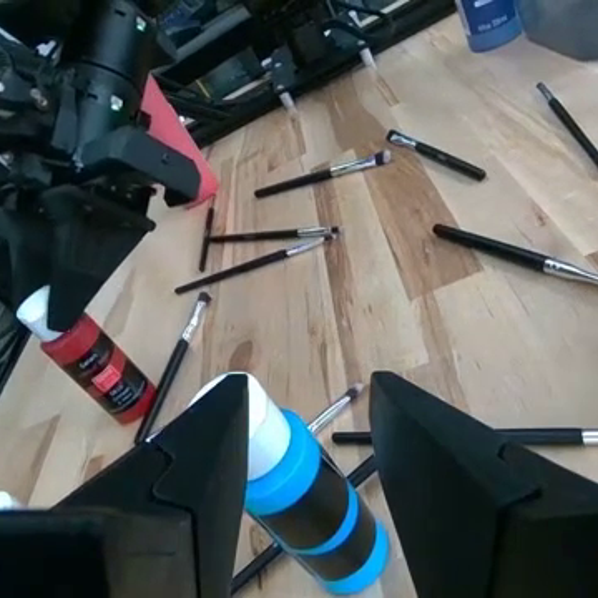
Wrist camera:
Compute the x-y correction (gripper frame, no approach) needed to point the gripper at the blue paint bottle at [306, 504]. Shift 0.1 inches to the right and 2.6 inches down.
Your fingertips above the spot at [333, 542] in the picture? Yes.
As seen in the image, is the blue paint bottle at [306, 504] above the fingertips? No.
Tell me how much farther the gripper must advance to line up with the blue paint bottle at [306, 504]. That'd be 1.7 inches.
